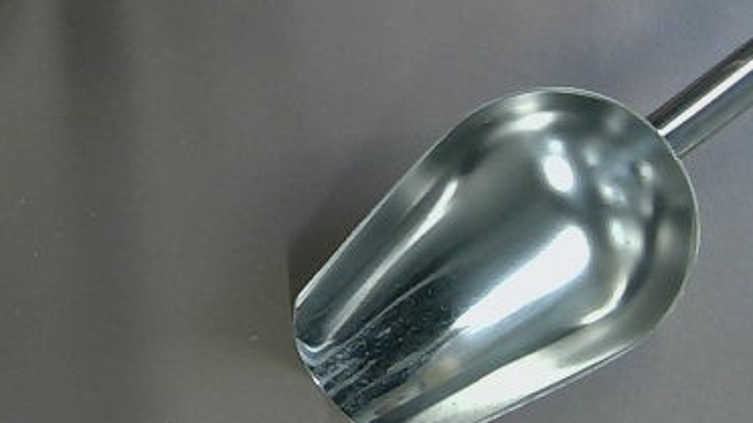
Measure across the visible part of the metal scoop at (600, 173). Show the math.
Actual size ≈ 8.3 cm
Edge pixels: (520, 94), (691, 264)
Size in the image = √((691 - 520)² + (264 - 94)²) = 241 px
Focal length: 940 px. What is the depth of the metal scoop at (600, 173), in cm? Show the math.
Depth = focal length × actual size / size in the image = 940 × 8.3 / 241 = 32.4 cm
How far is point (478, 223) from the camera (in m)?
0.34
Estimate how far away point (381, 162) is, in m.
0.36
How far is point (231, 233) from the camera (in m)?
0.35
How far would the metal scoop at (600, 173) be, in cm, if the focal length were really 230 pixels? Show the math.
Depth = focal length × actual size / size in the image = 230 × 8.3 / 241 = 7.9 cm
